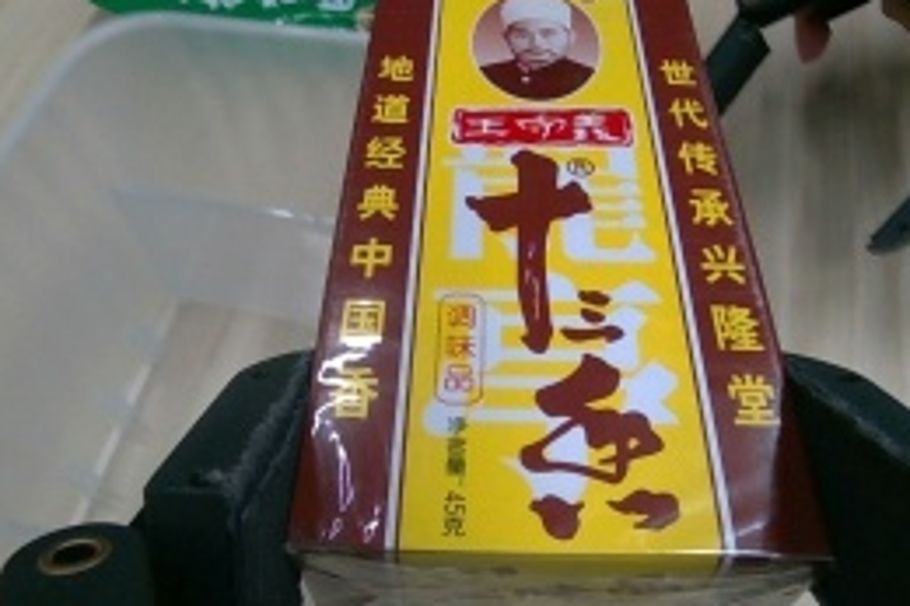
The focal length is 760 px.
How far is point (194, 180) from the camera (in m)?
0.263
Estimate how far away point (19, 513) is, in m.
0.219
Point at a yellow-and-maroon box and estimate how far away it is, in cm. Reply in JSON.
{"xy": [554, 471], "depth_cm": 7.8}
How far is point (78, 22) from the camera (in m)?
0.362
